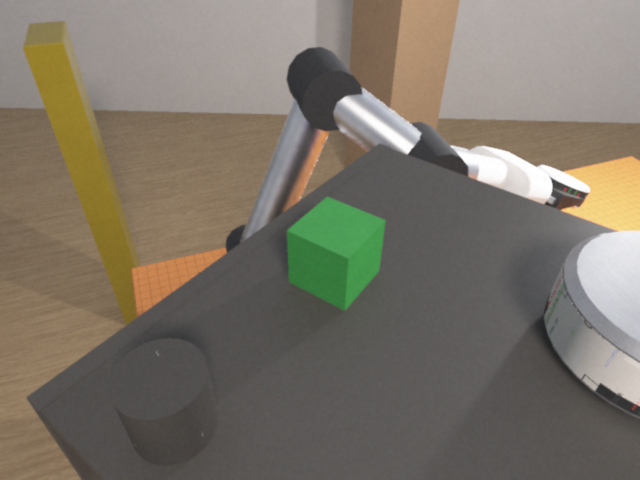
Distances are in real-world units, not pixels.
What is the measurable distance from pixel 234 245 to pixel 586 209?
2.383ft

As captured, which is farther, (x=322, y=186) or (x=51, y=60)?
(x=51, y=60)

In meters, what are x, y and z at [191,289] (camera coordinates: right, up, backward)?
(-0.063, -0.024, -0.237)

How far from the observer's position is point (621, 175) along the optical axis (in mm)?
1074

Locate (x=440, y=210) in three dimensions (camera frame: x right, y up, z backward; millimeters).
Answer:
(72, 18, -290)

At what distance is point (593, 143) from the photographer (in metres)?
2.960

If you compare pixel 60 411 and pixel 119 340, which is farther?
pixel 119 340

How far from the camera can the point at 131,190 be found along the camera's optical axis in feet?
8.245

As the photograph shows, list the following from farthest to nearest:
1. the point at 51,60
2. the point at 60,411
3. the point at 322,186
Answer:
1. the point at 51,60
2. the point at 322,186
3. the point at 60,411

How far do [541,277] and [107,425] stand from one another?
0.210m

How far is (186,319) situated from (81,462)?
3.08 inches

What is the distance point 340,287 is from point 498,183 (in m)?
0.452

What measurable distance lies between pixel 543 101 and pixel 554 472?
3366 millimetres

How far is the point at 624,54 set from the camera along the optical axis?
2.900 m

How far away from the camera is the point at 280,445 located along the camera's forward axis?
178 mm

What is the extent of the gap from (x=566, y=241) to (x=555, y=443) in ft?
0.416

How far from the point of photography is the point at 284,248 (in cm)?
26.2

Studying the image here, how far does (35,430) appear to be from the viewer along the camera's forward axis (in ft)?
4.943

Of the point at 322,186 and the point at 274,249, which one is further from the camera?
the point at 322,186

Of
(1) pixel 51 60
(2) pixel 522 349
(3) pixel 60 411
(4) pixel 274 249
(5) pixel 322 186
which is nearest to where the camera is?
(3) pixel 60 411

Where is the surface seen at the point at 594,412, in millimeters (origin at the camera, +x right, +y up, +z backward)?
(107, -67, -190)

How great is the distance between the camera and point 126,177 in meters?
2.606

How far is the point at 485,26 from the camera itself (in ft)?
9.252
